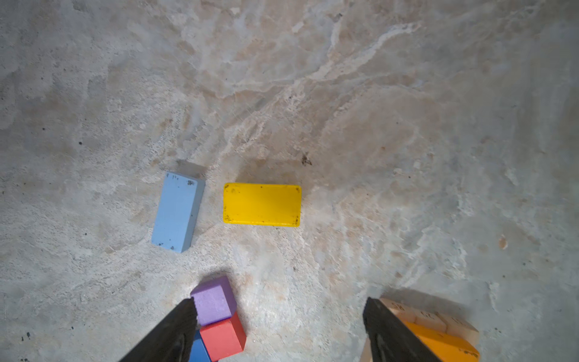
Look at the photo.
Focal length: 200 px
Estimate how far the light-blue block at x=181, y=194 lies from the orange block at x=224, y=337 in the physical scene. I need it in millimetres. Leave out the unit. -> 121
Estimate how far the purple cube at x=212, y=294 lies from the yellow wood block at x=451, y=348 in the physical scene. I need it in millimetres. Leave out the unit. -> 189
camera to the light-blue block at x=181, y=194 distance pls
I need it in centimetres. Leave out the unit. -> 17
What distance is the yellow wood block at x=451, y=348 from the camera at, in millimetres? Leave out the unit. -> 150
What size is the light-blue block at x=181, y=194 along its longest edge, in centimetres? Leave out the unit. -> 6
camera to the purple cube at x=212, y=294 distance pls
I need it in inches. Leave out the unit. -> 7
